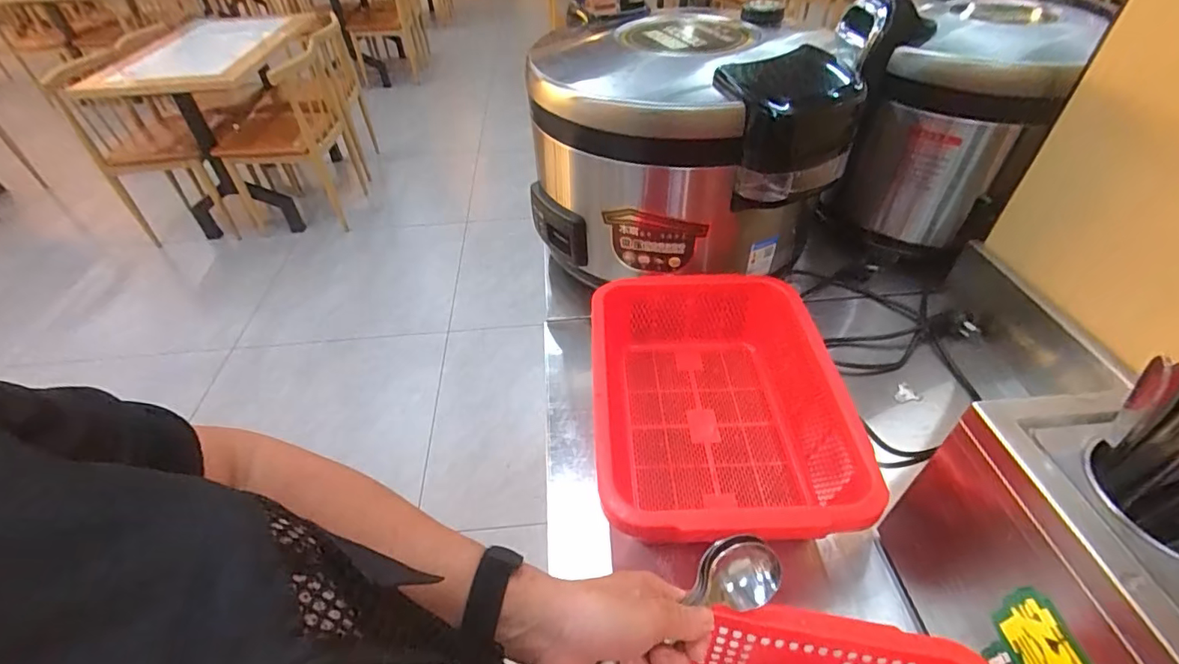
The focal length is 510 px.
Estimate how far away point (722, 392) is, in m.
0.525
